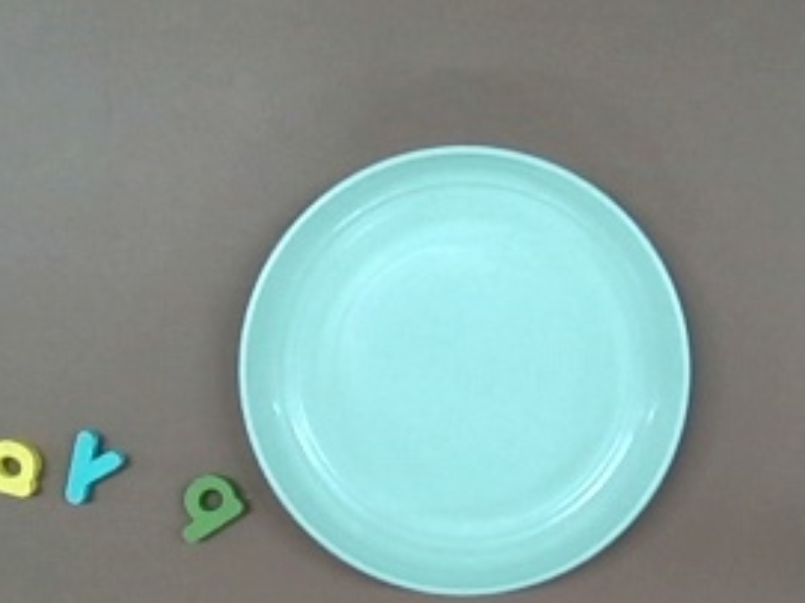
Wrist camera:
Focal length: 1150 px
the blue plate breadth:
7.7 in
